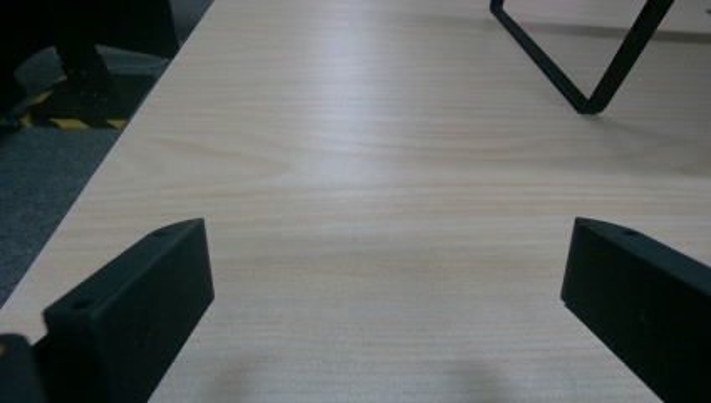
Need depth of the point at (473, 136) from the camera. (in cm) It's about 25.5 cm away.
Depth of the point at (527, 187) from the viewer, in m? Roughly 0.219 m.
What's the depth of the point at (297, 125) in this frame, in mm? Approximately 248 mm.
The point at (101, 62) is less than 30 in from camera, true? no
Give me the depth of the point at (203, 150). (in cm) It's roughly 22.0 cm from the lens.
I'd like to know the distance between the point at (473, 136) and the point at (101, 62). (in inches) Estimated: 53.4 in.
